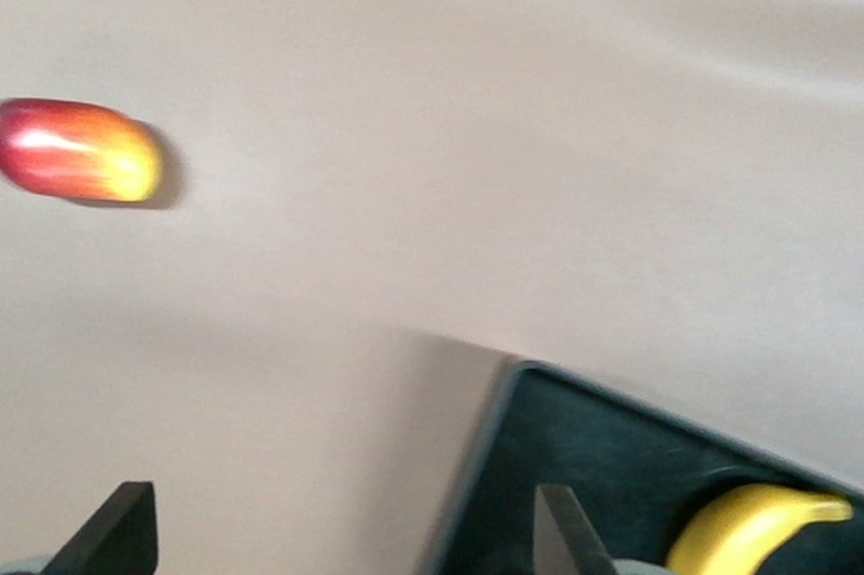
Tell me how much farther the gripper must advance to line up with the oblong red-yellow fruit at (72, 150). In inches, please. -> 9.9 inches
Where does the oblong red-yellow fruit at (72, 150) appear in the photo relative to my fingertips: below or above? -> Above
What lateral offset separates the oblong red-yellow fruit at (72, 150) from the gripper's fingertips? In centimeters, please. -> 18.8 centimeters left
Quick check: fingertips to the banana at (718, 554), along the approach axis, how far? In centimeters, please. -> 21.8 centimeters
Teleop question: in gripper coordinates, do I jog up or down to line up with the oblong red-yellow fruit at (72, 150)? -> Up
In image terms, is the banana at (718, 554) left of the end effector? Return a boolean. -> False
